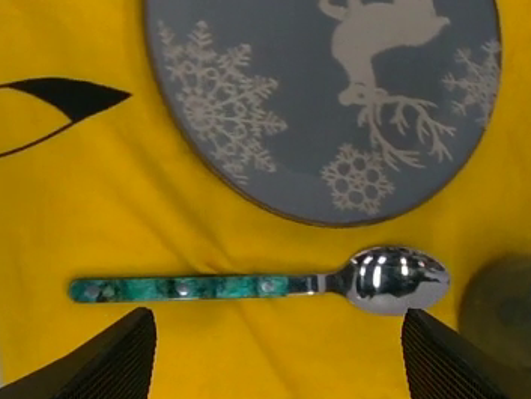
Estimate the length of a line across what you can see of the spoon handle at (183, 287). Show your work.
Actual size ≈ 13.8 cm
Opposite edges: (68, 291), (323, 283)
Apparent size = √((323 - 68)² + (291 - 283)²) = 255 px
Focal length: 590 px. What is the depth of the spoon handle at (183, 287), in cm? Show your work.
Distance = focal length × actual size / apparent size = 590 × 13.8 / 255 = 31.9 cm
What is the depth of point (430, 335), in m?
0.13
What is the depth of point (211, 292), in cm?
31.7
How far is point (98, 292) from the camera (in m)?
0.30
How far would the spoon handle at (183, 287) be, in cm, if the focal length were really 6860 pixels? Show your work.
Distance = focal length × actual size / apparent size = 6860 × 13.8 / 255 = 371.2 cm
